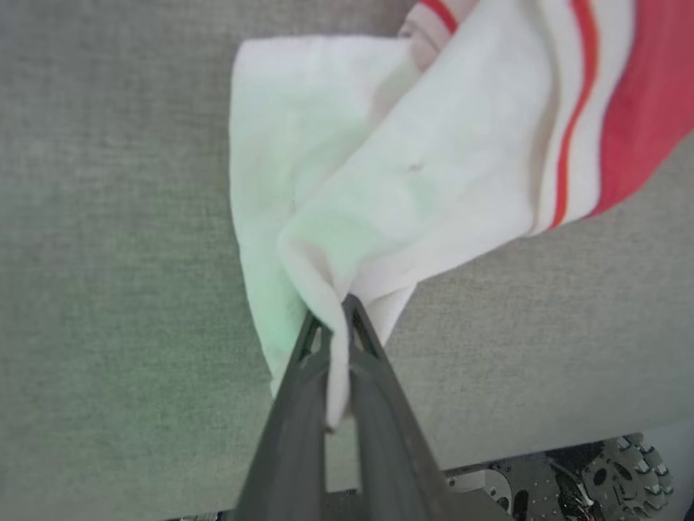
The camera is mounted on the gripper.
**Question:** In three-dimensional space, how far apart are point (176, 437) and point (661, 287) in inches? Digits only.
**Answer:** 8.9

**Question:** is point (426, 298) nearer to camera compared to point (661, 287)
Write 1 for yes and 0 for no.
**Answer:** 1

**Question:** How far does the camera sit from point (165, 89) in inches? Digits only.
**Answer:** 4.1

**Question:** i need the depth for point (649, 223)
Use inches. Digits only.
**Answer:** 5.9

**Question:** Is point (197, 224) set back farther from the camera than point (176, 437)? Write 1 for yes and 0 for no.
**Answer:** 0

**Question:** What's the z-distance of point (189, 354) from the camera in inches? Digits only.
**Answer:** 5.0

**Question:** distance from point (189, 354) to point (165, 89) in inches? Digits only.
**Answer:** 3.5

